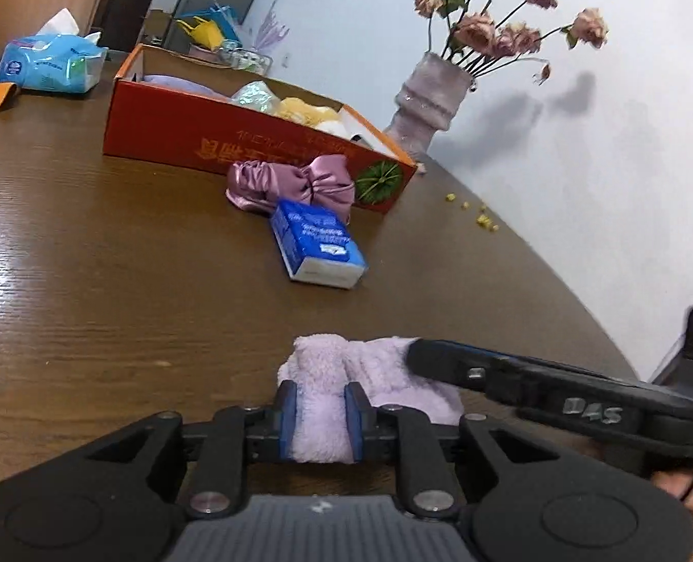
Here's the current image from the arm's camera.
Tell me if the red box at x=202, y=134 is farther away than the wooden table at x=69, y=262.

Yes

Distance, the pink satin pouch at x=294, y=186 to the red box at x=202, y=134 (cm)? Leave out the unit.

9.4

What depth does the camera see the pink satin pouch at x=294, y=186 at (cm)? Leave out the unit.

30.4

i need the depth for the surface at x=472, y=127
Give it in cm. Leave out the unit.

89.4

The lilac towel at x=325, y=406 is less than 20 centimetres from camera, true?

Yes

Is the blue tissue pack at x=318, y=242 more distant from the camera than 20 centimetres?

Yes

